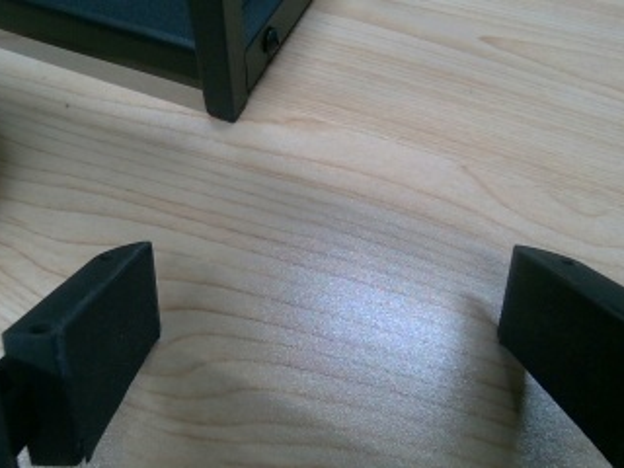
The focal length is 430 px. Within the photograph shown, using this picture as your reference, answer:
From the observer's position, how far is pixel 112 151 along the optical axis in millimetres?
76

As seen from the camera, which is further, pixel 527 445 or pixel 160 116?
pixel 160 116

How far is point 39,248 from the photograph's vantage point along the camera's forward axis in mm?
66

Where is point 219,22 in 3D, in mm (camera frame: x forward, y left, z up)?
(62, 14, 31)

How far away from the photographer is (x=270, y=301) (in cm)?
6.4

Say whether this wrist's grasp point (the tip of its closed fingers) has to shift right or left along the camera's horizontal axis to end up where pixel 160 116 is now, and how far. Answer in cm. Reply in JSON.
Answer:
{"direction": "left", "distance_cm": 3.2}

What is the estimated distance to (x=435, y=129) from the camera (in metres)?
0.08

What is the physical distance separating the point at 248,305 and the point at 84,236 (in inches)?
1.18

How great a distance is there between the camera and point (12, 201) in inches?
2.76

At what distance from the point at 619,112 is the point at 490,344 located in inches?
2.29

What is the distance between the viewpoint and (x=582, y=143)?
0.08 metres

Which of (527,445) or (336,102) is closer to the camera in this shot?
(527,445)

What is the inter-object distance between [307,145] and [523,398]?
0.05 m

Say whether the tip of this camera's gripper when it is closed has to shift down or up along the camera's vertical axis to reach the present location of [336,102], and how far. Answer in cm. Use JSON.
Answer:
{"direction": "up", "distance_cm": 3.2}

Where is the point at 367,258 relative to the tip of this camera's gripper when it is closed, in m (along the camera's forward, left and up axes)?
(-0.045, -0.005, 0.003)

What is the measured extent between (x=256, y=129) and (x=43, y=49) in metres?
0.05

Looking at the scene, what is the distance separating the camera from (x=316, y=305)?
0.06 meters

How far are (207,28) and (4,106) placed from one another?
0.05 metres

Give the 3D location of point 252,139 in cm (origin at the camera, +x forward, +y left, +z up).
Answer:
(7.8, 1.1, 1.8)

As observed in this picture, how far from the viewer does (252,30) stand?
0.07 meters

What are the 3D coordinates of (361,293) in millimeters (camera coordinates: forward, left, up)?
(65, -8, -9)

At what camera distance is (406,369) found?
2.38 inches

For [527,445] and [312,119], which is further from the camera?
[312,119]

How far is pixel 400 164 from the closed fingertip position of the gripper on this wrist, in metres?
0.04

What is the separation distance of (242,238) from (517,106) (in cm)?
6.1
